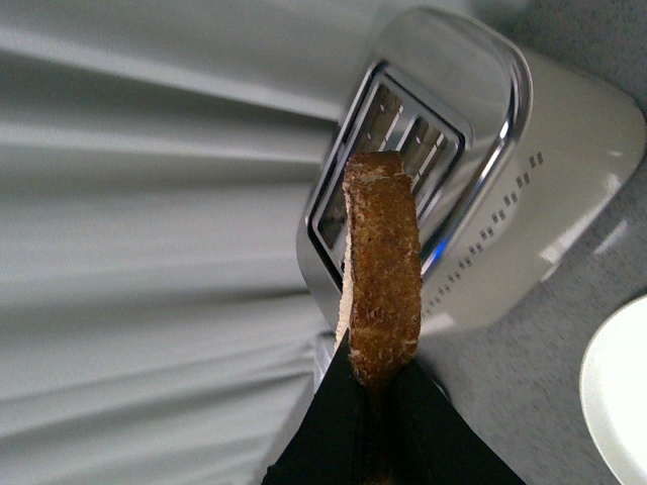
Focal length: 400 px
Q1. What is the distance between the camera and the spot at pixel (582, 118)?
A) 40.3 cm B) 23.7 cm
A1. B) 23.7 cm

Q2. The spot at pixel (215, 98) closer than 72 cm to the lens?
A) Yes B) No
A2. A) Yes

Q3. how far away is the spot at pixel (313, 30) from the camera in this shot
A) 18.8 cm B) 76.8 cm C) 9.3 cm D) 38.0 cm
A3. D) 38.0 cm

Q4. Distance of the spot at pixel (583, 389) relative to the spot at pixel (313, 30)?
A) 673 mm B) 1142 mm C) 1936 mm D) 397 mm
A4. D) 397 mm

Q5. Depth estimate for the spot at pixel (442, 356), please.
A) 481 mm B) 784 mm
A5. A) 481 mm

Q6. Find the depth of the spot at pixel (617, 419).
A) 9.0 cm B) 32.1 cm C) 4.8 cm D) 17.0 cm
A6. B) 32.1 cm

